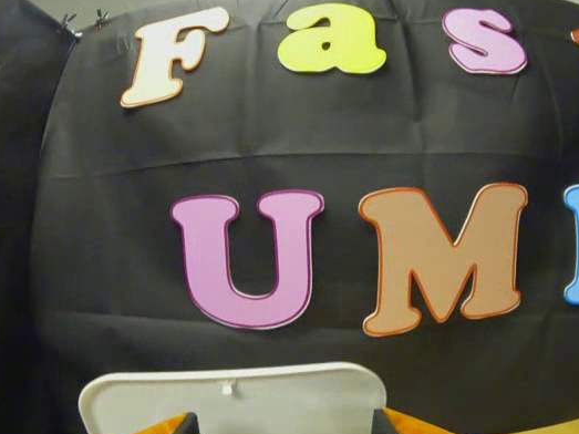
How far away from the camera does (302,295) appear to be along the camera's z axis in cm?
61.9

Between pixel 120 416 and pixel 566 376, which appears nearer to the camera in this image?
pixel 120 416

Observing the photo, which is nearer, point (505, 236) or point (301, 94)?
point (505, 236)

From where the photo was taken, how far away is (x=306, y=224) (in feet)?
2.019

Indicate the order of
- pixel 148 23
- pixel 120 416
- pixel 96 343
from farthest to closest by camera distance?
pixel 148 23 → pixel 96 343 → pixel 120 416

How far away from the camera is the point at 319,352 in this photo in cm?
62.0

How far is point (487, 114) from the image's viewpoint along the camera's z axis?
583 millimetres

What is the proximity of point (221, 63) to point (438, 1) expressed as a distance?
0.555m

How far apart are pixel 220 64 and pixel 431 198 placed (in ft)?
1.800

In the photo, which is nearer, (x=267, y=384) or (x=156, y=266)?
(x=267, y=384)

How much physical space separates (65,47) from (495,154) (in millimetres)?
1174

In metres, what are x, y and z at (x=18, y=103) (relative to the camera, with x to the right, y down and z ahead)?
(-0.652, -0.336, 0.621)

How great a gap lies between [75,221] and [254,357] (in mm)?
529

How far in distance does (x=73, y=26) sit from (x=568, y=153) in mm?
1420

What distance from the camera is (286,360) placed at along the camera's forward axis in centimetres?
63.0

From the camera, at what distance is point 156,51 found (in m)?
0.756

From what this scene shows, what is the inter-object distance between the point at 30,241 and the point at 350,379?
837mm

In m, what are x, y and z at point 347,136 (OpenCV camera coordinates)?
(0.106, -0.171, 0.629)

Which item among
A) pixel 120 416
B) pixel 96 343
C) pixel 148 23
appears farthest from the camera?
pixel 148 23

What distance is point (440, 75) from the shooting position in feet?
2.031

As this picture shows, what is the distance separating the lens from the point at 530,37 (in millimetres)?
574

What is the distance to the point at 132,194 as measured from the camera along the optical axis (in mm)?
689

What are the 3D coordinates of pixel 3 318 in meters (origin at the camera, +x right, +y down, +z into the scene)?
(-0.624, 0.228, 0.543)
